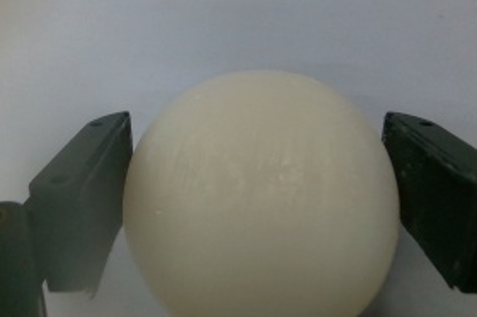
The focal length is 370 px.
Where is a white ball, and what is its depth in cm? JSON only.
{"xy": [261, 201], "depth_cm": 6.9}
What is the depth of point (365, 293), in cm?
7.0
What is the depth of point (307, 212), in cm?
6.8
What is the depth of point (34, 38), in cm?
15.8
